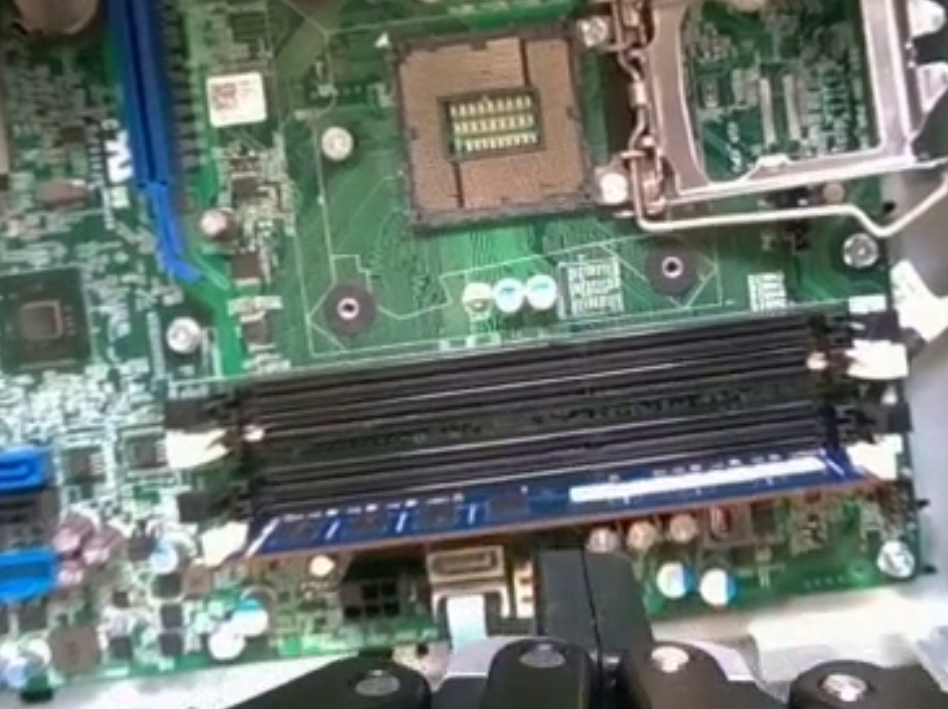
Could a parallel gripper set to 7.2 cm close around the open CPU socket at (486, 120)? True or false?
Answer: True
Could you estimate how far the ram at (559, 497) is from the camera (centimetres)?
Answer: 22.1 cm
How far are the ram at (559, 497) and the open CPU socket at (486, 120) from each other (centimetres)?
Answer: 8.6 cm
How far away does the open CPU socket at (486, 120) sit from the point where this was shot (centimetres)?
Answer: 23.5 cm
